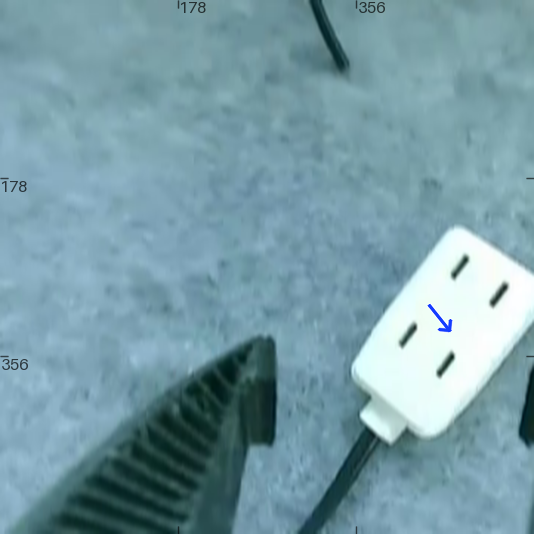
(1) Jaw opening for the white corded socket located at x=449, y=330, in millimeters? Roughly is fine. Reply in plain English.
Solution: Something like 30 mm.
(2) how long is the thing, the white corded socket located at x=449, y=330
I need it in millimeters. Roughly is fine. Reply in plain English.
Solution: 56 mm end to end.
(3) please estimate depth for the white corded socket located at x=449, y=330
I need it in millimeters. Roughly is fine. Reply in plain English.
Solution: It's about 166 mm away.
